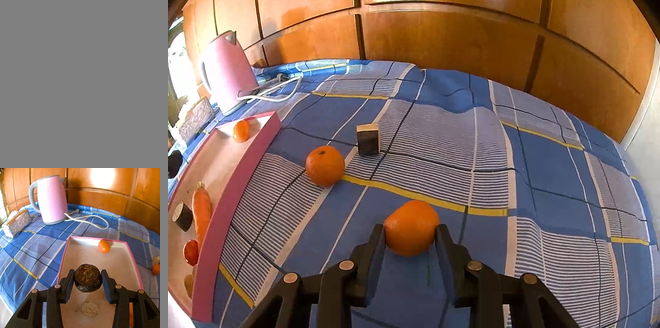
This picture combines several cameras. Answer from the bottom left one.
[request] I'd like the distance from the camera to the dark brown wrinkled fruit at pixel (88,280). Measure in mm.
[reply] 100 millimetres
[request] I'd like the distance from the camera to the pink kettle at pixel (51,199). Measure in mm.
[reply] 264 millimetres
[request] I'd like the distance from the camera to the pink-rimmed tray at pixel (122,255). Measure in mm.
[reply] 240 millimetres
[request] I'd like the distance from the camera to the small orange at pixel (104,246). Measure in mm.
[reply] 224 millimetres
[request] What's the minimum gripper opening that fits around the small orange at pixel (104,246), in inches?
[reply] 1.5 inches
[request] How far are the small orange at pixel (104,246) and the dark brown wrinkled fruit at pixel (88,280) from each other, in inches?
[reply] 5.6 inches
